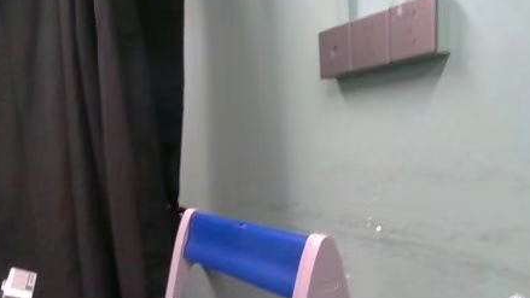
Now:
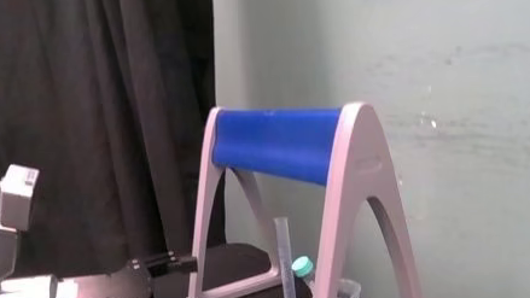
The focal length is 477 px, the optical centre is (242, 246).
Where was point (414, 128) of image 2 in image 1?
[362, 230]
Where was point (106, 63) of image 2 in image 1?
[80, 143]
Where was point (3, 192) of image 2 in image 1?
[5, 295]
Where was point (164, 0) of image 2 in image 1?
[142, 95]
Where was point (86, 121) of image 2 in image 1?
[53, 193]
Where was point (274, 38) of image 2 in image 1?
[238, 132]
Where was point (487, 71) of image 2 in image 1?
[423, 192]
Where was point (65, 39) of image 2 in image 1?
[41, 116]
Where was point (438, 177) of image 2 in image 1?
[381, 275]
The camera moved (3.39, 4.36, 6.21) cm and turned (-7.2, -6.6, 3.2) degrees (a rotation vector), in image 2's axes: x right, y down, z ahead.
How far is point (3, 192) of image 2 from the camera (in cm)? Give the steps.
Same point in image 1: (5, 295)
Lens distortion: small
With the camera's turn undone = (5, 295) rotated by (7.2, 6.6, -3.2) degrees = (73, 245)
Disparity in x = 73 - 3 = 70 px
Pixels from centre = 73 - 242 = -169 px
Depth = (focal length × move right - pixels from centre × move ahead) / disparity = (477 × 3.39 - (-169) × 6.21) / 70 = (1617.03 - (-1049.49)) / 70 = 2666.52 / 70 = 38.1 cm
